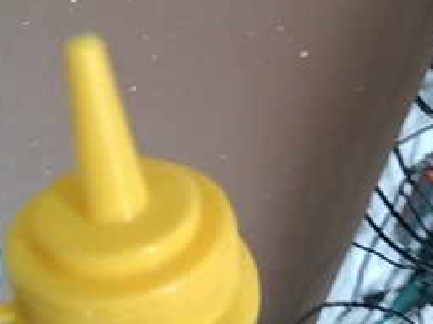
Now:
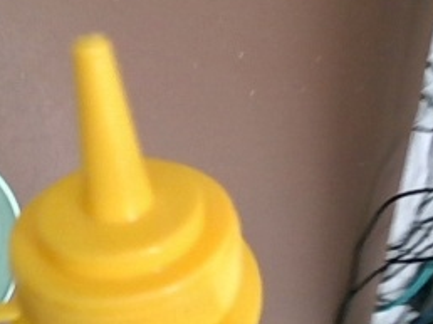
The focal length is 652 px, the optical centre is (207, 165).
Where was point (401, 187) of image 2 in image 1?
[330, 295]
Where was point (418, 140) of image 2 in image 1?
[354, 254]
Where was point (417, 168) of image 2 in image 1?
[346, 280]
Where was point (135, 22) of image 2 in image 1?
[142, 114]
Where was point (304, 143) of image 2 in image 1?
[256, 243]
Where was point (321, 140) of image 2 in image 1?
[271, 242]
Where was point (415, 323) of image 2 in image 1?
out of view
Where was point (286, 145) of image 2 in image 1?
hidden
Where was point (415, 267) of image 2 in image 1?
out of view
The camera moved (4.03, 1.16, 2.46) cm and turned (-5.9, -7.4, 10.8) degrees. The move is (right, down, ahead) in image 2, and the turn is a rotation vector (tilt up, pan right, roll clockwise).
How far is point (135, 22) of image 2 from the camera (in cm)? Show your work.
In image 1: (142, 114)
Lens distortion: small
With the camera's turn undone = (142, 114) rotated by (5.9, 7.4, -10.8) degrees = (211, 52)
Parallax in x = 211 − 135 = 76 px
Pixels from centre = 211 − 207 = 4 px
Depth = (focal length × move right − pixels from centre × move ahead) / parallax = (652 × 4.03 − 4 × 2.46) / 76 = (2627.56 − 9.84) / 76 = 2617.72 / 76 = 34.4 cm
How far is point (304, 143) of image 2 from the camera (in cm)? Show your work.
In image 1: (256, 243)
Lens distortion: small
With the camera's turn undone = (256, 243) rotated by (5.9, 7.4, -10.8) degrees = (349, 158)
Parallax in x = 349 − 304 = 45 px
Pixels from centre = 349 − 207 = 142 px
Depth = (focal length × move right − pixels from centre × move ahead) / parallax = (652 × 4.03 − 142 × 2.46) / 45 = (2627.56 − 349.32) / 45 = 2278.24 / 45 = 50.6 cm
